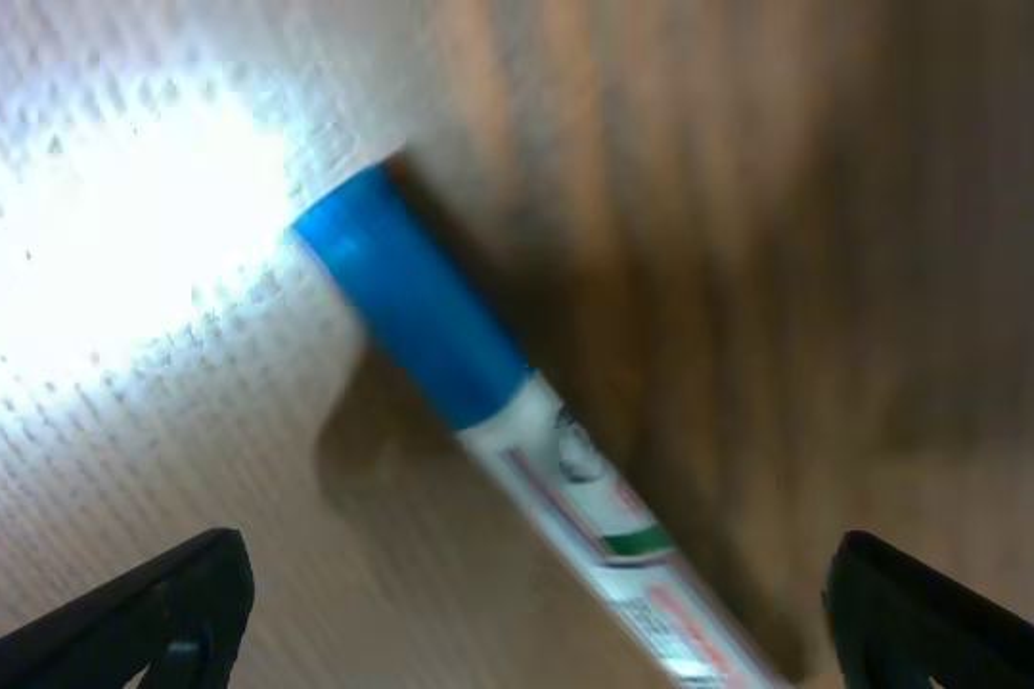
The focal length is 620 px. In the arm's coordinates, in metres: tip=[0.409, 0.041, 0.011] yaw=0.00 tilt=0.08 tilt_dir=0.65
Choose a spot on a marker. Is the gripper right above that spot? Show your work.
Marker: pixel (491, 433)
Spot straight below the gripper: (522, 521)
Offset right in the image ≈ -0.005 m
Offset up in the image ≈ 0.018 m
Image right, in the arm's axes = (cos(yaw), sin(yaw)) = (cos(0.00), sin(0.00)) = (1.000, 0.000)
Image up, in the arm's axes = (-sin(yaw), cos(yaw)) = (0.000, 1.000)
Move = offset right * image right + offset up * image up = -0.005 * (1.000, 0.000) + 0.018 * (0.000, 1.000) = (-0.005, 0.018) m
Target = tip + move = (0.409, 0.041) + (-0.005, 0.018) = (0.404, 0.059) m
Length of the move = sqrt((-0.005)^2 + 0.018^2) = 0.019 m
Lined up (within 0.02 m)? 0.019 < 0.02, so yes
